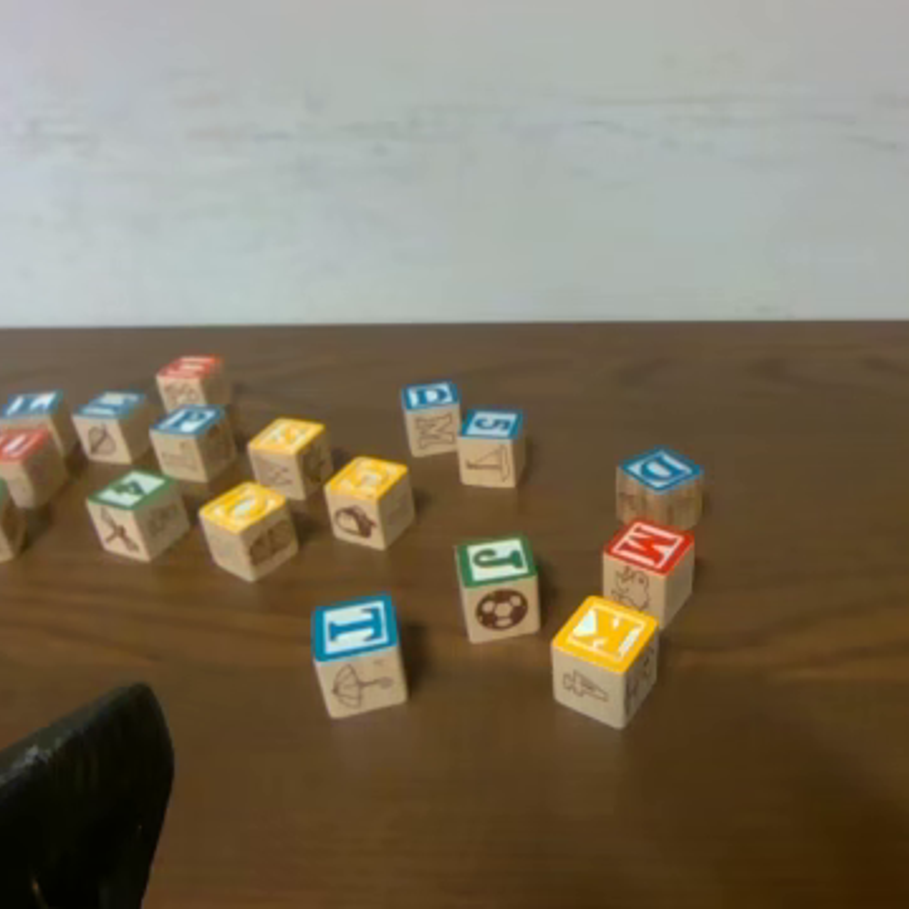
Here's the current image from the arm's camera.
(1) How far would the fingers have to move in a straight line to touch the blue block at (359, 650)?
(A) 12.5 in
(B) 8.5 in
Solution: (B)
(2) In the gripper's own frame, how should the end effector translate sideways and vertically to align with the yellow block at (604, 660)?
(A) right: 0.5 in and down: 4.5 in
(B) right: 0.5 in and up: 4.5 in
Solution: (A)
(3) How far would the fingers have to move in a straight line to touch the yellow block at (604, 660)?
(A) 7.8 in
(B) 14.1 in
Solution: (A)
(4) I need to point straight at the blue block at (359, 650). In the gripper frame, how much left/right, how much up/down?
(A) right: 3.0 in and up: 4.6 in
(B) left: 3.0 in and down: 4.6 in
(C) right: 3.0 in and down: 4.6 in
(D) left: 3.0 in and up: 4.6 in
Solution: (B)
